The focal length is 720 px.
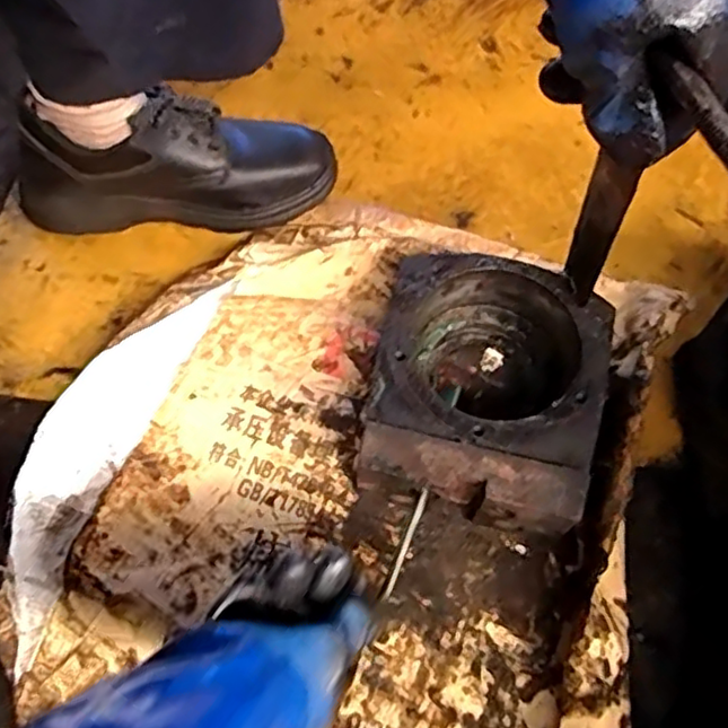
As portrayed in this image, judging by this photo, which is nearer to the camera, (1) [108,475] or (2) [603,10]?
(2) [603,10]

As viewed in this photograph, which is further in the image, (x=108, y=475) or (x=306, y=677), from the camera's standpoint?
(x=108, y=475)

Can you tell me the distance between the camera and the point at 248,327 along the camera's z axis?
572 millimetres

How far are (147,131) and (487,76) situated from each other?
35.6 centimetres

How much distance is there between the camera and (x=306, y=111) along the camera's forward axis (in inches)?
28.46

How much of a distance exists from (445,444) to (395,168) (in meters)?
0.318

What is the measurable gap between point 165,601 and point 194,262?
288 millimetres

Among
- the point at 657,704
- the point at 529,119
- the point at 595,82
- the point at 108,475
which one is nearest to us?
the point at 595,82

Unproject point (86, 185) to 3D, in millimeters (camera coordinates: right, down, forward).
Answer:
(-234, -151, 608)

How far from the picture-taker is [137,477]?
52.3 centimetres

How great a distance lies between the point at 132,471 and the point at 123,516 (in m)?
0.033

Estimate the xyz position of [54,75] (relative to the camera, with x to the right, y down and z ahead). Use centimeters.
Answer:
(-21.1, -19.7, 49.0)

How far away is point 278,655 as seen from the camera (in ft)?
1.175

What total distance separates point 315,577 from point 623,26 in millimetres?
318

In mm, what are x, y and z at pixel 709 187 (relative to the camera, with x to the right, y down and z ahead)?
(316, -161, 648)

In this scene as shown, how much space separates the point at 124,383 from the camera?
554 mm

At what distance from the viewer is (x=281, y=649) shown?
362mm

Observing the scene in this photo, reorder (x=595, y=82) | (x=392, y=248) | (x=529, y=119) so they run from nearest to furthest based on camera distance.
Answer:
(x=595, y=82)
(x=392, y=248)
(x=529, y=119)

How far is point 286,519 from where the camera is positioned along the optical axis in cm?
52.1

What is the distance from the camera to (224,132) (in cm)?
61.1

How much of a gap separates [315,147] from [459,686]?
452mm

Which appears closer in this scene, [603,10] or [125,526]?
[603,10]

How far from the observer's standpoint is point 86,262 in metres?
0.621
